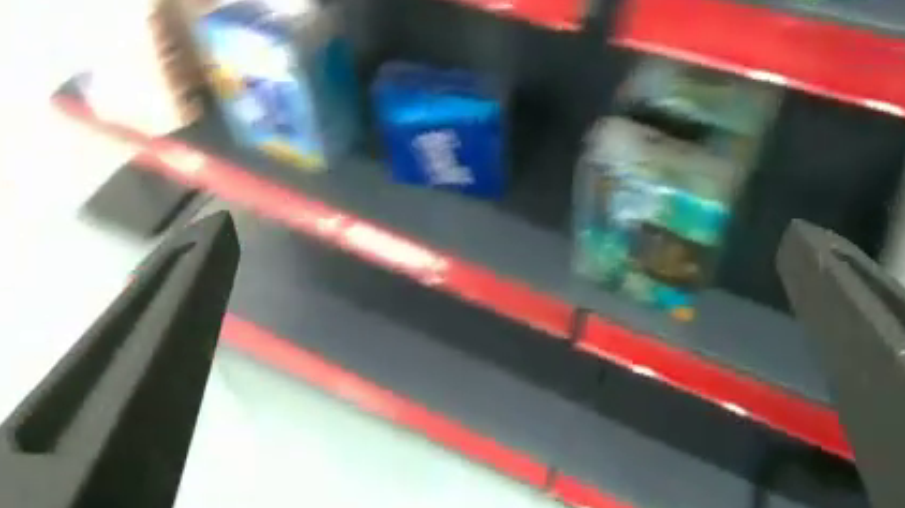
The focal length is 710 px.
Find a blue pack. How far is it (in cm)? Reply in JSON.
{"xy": [440, 112], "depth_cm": 78.4}
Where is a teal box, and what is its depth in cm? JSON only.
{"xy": [282, 71], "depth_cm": 80.4}
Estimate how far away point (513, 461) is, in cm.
105.4
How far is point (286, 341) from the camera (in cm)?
118.2
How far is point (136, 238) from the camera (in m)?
1.550
